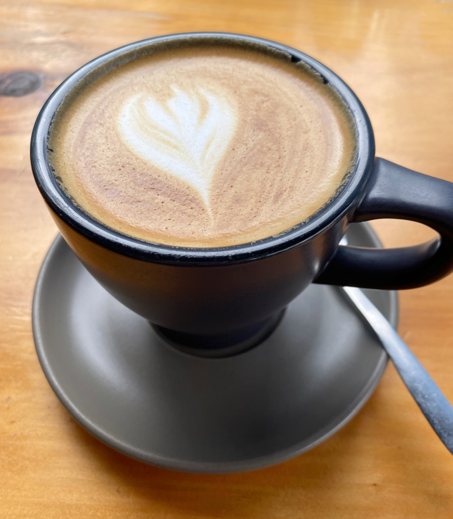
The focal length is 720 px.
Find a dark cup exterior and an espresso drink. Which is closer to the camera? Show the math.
Dark cup exterior: at (204, 271), depth: about 20.1 cm
Espresso drink: at (203, 145), depth: about 24.4 cm
Comparison: 20.1 < 24.4
Answer: dark cup exterior
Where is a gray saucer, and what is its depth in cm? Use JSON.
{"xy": [203, 390], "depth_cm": 25.2}
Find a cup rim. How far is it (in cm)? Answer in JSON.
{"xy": [188, 252], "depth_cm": 19.9}
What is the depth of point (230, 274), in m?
0.203
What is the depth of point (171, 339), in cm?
26.6
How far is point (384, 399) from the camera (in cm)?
25.7
